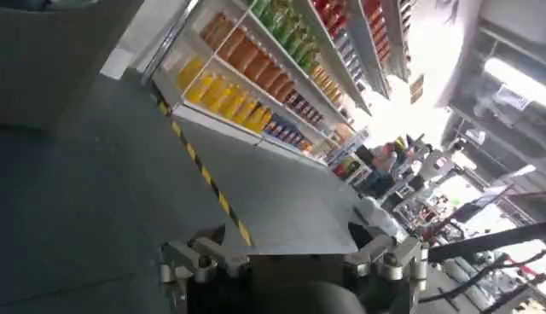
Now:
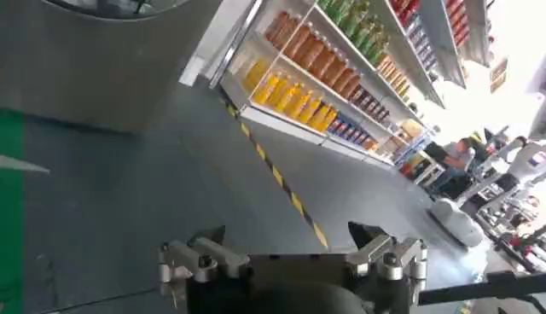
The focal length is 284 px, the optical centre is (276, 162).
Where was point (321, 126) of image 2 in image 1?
[256, 127]
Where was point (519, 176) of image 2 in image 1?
[427, 177]
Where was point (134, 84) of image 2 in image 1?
[42, 78]
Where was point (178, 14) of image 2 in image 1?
[93, 12]
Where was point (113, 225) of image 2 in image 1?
[9, 229]
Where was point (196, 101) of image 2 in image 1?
[124, 96]
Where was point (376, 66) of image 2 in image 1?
[309, 74]
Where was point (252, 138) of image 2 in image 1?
[182, 137]
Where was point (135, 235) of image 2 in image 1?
[37, 239]
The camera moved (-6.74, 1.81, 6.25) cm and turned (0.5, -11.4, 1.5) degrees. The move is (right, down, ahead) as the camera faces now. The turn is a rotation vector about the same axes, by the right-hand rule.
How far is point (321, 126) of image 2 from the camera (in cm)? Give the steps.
Match in image 1: (256, 127)
Lens distortion: small
Without the rotation = (256, 127) rotated by (-0.5, 11.4, -1.5) degrees = (312, 129)
Parallax in x = 312 - 321 = -9 px, too small to triangulate
Depth by eye: about 231.0 cm
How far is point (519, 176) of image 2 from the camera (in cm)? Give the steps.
Match in image 1: (427, 177)
Lens distortion: small
Without the rotation = (427, 177) rotated by (-0.5, 11.4, -1.5) degrees = (510, 176)
Parallax in x = 510 - 519 = -9 px, too small to triangulate
Depth by eye: about 304.3 cm
